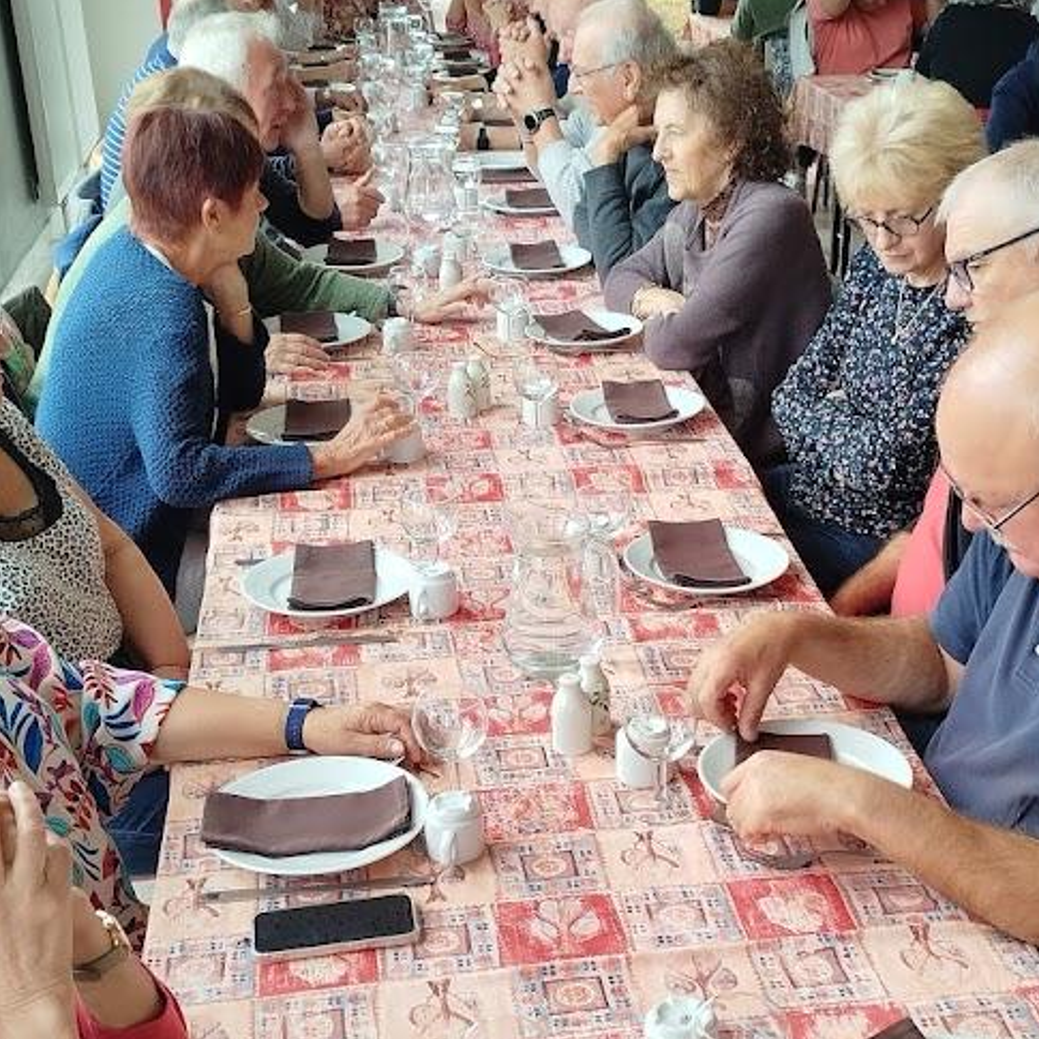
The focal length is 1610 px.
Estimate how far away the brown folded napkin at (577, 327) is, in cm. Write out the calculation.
Edge pixels: (532, 327), (636, 327)
Actual size ≈ 24.4 cm
Size in pixels = 636 - 532 = 104 px
Depth = focal length · actual size / size in pixels = 1610 · 24.4 / 104 = 377.7 cm
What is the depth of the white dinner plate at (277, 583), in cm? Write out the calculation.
Edge pixels: (236, 589), (417, 582)
Actual size ≈ 28.4 cm
Size in pixels = √((417 - 236)² + (589 - 582)²) = 181 px
Depth = focal length · actual size / size in pixels = 1610 · 28.4 / 181 = 252.6 cm
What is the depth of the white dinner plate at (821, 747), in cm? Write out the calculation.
Edge pixels: (696, 766), (905, 755)
Actual size ≈ 26.1 cm
Size in pixels = √((905 - 696)² + (766 - 755)²) = 209 px
Depth = focal length · actual size / size in pixels = 1610 · 26.1 / 209 = 201.1 cm
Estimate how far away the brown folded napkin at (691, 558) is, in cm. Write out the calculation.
Edge pixels: (653, 562), (739, 562)
Actual size ≈ 13.7 cm
Size in pixels = 739 - 653 = 86 px
Depth = focal length · actual size / size in pixels = 1610 · 13.7 / 86 = 256.5 cm
